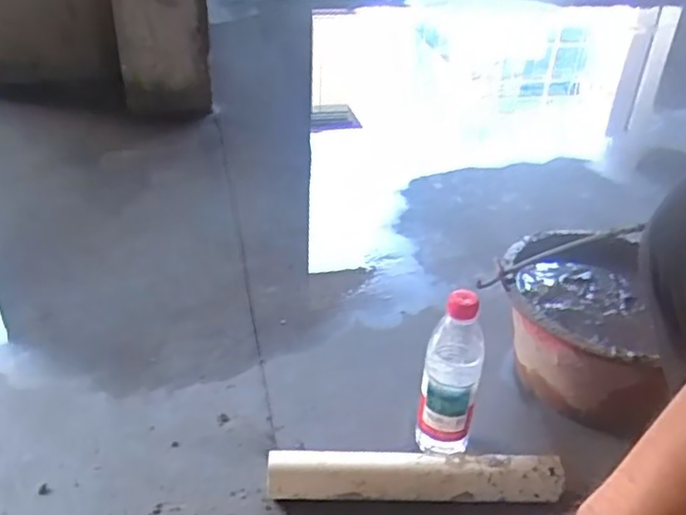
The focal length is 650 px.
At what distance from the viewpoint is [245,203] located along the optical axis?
1.310 metres

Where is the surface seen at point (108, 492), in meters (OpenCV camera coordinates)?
(-0.264, 0.264, 0.729)

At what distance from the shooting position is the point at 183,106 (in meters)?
1.663

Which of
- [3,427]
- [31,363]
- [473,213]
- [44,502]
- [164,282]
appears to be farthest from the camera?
[473,213]

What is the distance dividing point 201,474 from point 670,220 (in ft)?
1.861

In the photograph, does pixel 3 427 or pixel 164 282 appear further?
pixel 164 282

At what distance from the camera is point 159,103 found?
160.2 cm

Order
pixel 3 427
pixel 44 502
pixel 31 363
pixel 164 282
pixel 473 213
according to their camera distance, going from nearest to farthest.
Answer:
pixel 44 502 → pixel 3 427 → pixel 31 363 → pixel 164 282 → pixel 473 213

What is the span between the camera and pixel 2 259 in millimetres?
2084

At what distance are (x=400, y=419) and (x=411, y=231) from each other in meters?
0.472

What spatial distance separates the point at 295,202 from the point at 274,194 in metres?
0.046

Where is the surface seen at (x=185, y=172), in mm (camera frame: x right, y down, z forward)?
(-337, -182, 1387)

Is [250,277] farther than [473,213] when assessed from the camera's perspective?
No

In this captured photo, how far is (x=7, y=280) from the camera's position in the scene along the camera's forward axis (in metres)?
2.190

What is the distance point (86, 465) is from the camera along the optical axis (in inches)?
29.85

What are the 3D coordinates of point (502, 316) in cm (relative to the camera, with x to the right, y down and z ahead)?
(25.4, 9.3, 103.3)

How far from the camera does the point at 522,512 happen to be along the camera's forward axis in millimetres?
725

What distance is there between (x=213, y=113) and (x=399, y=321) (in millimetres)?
903

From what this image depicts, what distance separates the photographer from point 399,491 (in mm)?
711

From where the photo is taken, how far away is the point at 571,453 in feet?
2.651

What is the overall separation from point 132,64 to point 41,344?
2.642 ft

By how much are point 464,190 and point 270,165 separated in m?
0.433

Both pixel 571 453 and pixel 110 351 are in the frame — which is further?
pixel 110 351
